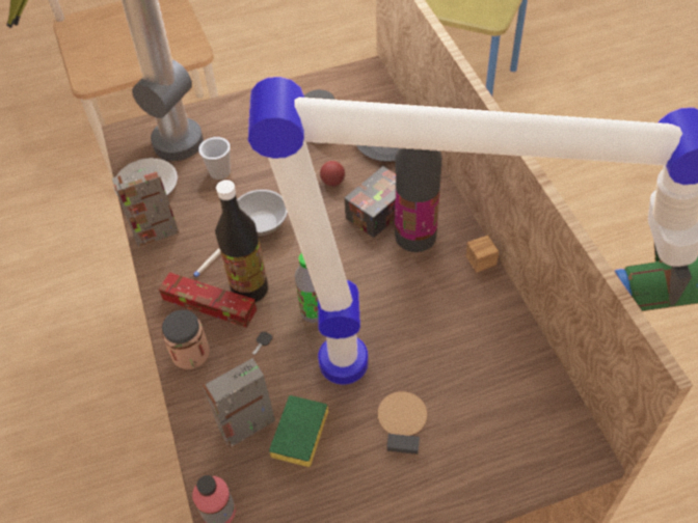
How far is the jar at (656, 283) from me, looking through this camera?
1.30 m

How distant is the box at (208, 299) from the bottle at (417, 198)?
0.45 m

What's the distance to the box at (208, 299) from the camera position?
1.56 m

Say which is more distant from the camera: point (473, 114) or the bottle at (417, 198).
the bottle at (417, 198)

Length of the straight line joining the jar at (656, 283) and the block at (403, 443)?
0.50 m

